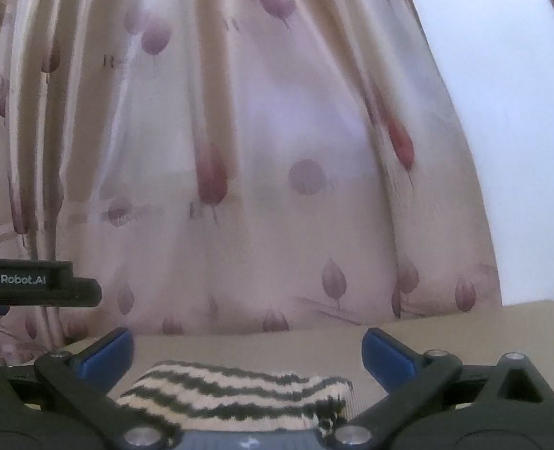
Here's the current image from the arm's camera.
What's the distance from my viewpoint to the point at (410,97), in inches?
Roughly 27.9 inches

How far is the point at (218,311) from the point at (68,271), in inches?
Roughly 26.4 inches

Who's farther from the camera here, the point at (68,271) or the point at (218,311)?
The point at (218,311)

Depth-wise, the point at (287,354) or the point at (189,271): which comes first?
The point at (287,354)

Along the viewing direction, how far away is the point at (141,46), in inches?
Roughly 33.9 inches

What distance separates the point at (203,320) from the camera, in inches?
Roughly 31.9 inches

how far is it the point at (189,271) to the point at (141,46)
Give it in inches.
Roughly 25.0 inches

